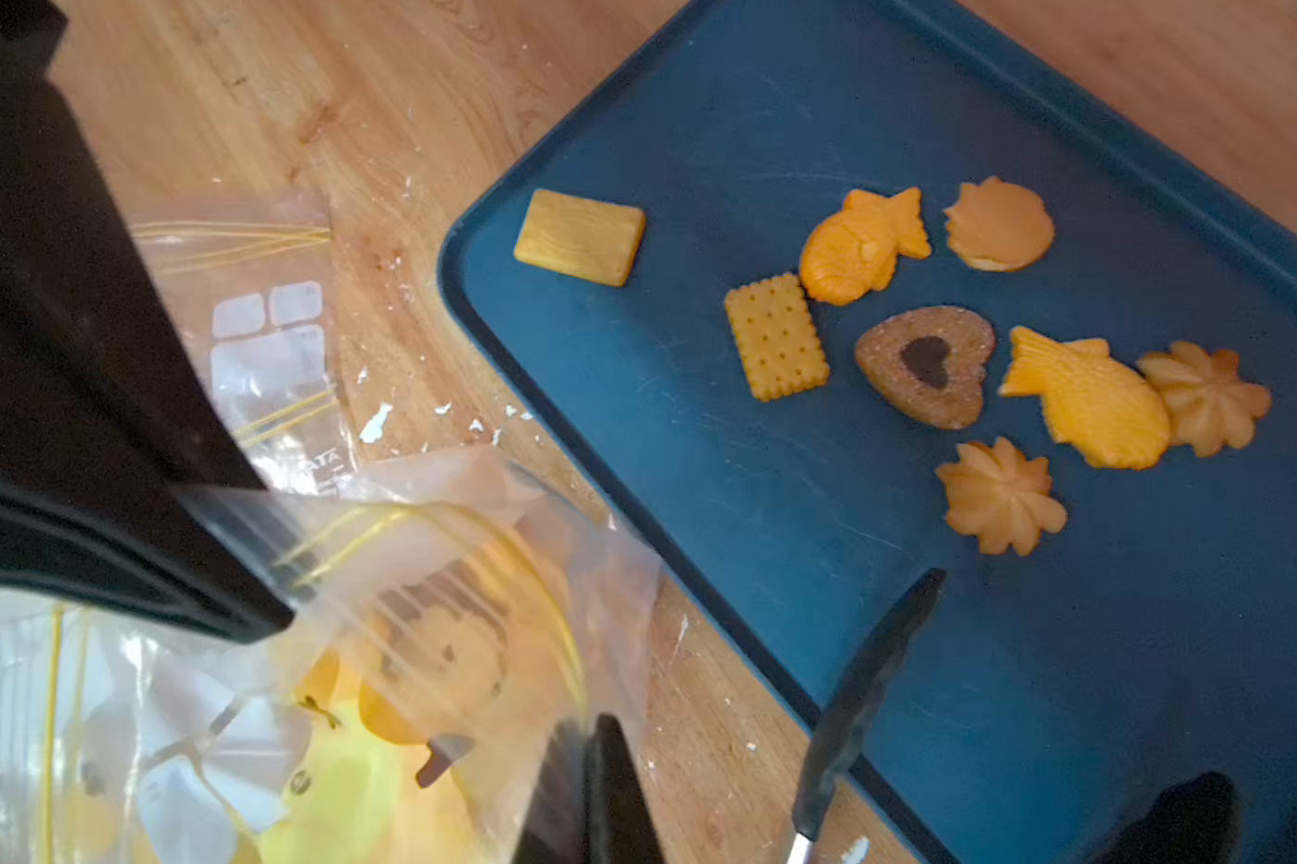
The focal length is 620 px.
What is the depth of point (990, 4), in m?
0.309
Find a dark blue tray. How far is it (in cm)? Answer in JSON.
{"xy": [679, 97], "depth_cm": 31.2}
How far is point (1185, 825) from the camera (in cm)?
19.8
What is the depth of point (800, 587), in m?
0.252
